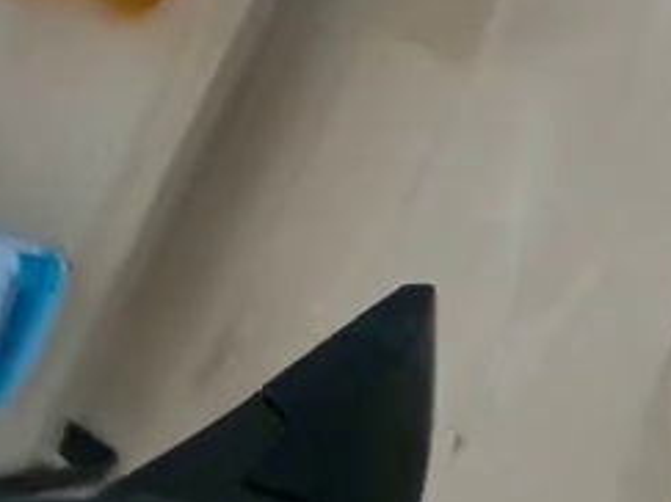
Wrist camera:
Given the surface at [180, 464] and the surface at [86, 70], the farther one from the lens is the surface at [86, 70].
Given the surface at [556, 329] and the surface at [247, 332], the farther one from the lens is the surface at [247, 332].
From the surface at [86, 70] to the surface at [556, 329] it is 7 inches.
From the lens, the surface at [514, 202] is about 11 inches away.
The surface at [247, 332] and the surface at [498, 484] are 4 inches apart.
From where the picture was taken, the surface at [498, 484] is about 11 inches away.
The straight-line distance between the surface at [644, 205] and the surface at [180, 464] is 9 inches.
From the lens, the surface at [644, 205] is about 10 inches away.
